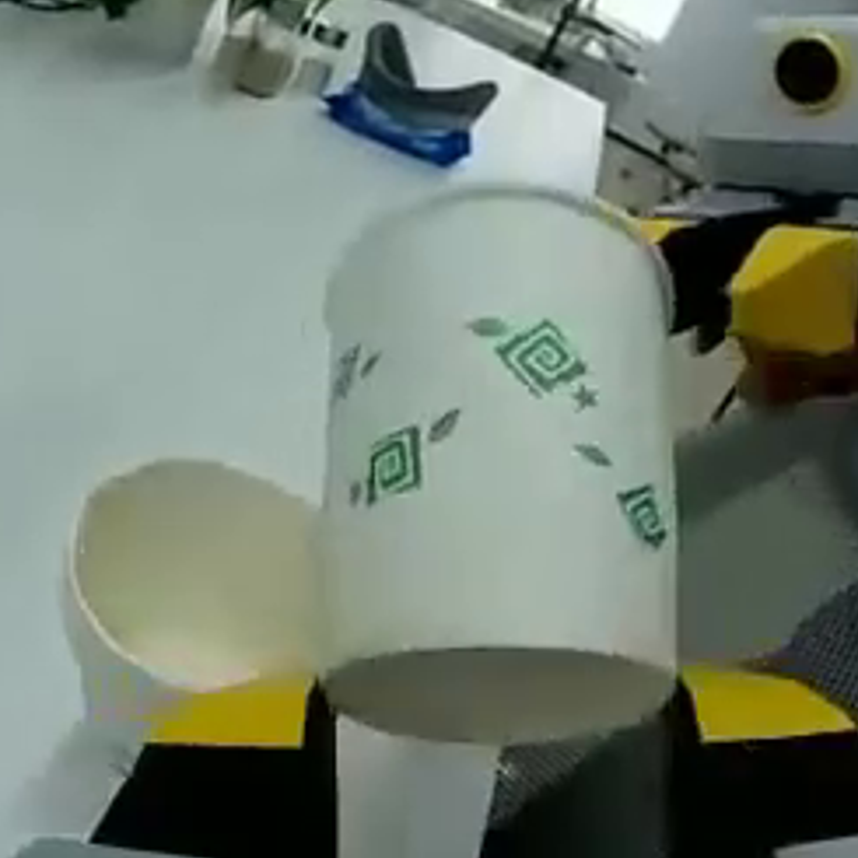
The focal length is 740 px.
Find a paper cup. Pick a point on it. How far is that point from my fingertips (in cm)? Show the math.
Where the fingertips would meet: pixel (474, 613), depth ≈ 12.4 cm
Paper cup: pixel (499, 453), depth ≈ 9.2 cm
Forward = object depth - fingertip depth = 9.2 - 12.4 = -3.2 cm
Right of the fingertips ≈ 0.4 cm
Down from the fingertips ≈ -3.5 cm
Distance = √(forward² + right² + down²) = √((-3.2)² + 0.4² + (-3.5)²) = 4.8 cm
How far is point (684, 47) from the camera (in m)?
5.268
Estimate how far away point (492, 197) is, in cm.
11.4
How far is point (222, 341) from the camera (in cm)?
41.3
